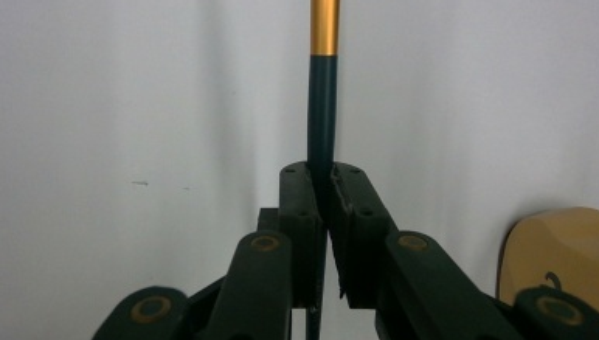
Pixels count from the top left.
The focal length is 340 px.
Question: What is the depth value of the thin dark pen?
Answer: 8.2 centimetres

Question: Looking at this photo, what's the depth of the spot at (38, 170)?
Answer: 13.4 centimetres

